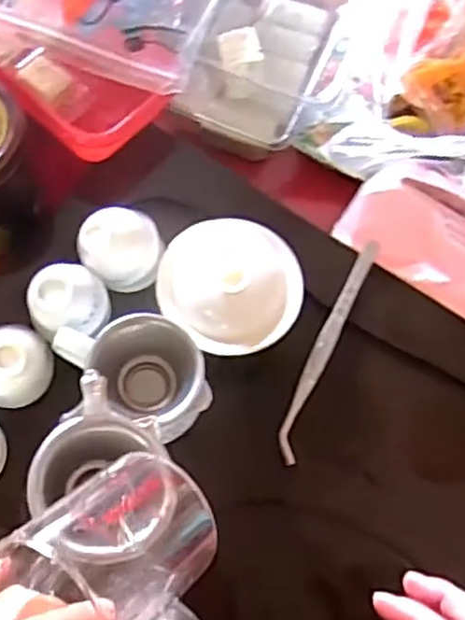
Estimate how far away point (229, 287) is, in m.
0.45
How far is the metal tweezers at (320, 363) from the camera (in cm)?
48.2
